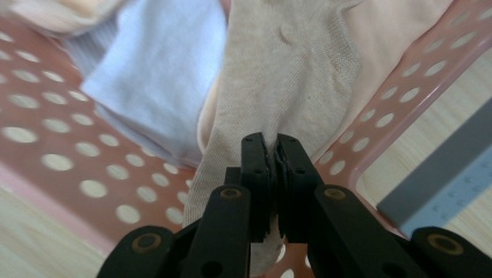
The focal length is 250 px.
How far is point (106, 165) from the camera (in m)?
0.104
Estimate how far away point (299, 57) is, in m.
0.116
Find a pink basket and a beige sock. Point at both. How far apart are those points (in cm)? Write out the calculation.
Pink basket: at (109, 189), depth ≈ 9.5 cm
Beige sock: at (291, 67), depth ≈ 11.4 cm
Offset across the image ≈ 8.9 cm
Depth offset = 11.4 - 9.5 = 1.9 cm
Total distance = sqrt(offset across the image^2 + depth offset^2) = sqrt(8.9^2 + 1.9^2) = 9.1 cm
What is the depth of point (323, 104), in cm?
12.3
